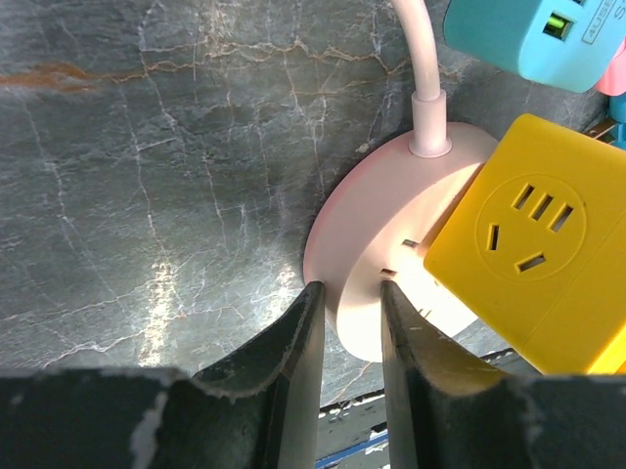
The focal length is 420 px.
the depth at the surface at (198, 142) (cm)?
about 11.6 cm
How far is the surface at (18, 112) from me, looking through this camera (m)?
about 0.095 m
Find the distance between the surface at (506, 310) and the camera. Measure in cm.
about 11.3 cm
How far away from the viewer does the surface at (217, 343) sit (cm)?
about 16.9 cm
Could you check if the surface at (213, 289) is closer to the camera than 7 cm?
no
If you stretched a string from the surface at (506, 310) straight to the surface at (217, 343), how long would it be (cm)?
about 10.8 cm
